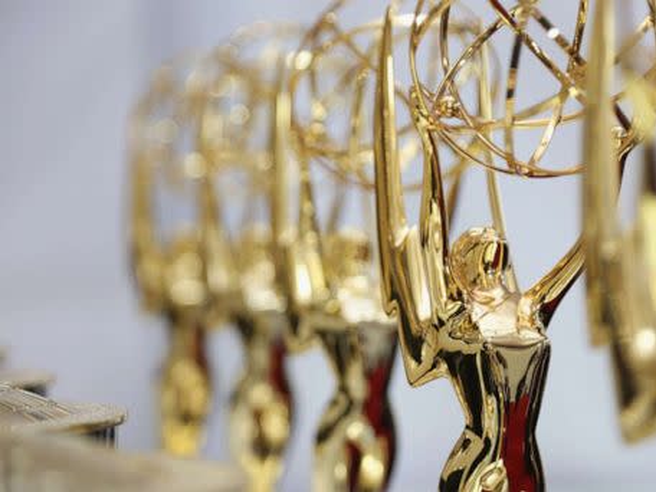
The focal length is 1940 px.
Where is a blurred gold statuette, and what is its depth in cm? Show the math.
Position in the image: (176, 249)
Edge pixels: (167, 65), (187, 453)
Apparent size = √((187 - 167)² + (453 - 65)²) = 389 px
Actual size ≈ 22.5 cm
Distance from the camera = focal length · actual size / apparent size = 1940 · 22.5 / 389 = 112.2 cm
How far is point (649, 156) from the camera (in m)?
0.508
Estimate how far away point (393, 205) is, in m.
0.638
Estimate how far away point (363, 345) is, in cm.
75.5
